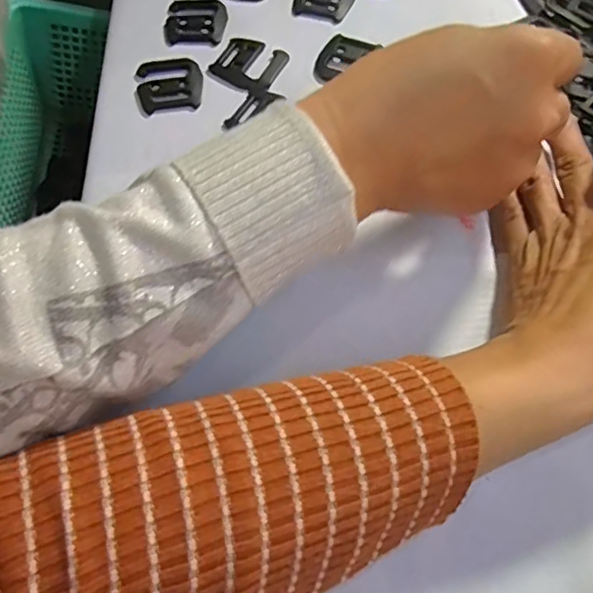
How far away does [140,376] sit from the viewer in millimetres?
190

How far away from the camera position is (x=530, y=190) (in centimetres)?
26.5

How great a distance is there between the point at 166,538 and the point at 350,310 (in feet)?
0.424

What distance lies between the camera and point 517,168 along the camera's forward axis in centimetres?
20.8

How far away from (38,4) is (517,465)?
487 mm

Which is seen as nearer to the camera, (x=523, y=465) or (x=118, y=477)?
(x=118, y=477)

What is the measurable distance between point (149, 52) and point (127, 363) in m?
0.227

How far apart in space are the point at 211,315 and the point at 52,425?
60 mm

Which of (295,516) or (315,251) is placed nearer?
(295,516)

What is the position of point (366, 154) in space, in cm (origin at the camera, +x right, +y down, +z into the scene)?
(2.5, -5.1, 20.1)

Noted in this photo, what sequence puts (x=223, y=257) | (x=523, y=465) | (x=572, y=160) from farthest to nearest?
(x=572, y=160), (x=523, y=465), (x=223, y=257)

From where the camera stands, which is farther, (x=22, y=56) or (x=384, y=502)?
(x=22, y=56)

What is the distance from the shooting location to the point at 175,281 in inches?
7.22

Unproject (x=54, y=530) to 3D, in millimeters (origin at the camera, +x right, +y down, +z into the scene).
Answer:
(-65, 63, 157)

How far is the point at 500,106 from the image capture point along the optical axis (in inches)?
7.58

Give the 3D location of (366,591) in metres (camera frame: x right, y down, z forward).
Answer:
(0.026, 0.108, 0.209)

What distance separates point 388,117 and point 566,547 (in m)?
0.176

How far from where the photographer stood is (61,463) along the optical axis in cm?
16.8

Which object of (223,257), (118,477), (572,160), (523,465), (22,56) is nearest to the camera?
(118,477)

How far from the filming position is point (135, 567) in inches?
6.22

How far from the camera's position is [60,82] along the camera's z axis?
51.5 centimetres

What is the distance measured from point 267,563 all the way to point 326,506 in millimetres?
24

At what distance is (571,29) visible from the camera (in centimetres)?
34.1
